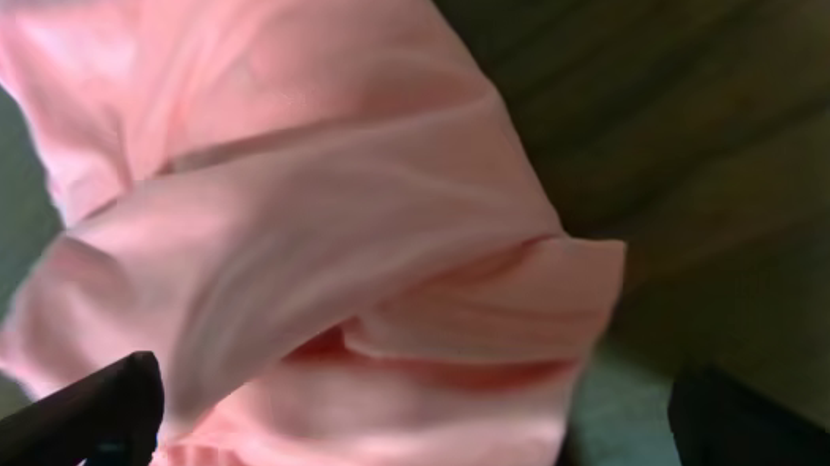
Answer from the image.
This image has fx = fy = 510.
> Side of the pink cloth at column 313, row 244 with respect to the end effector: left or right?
Left.
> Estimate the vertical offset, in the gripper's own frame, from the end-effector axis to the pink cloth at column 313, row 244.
Up 2.4 cm.
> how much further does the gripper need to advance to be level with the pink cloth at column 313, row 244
1.6 cm.
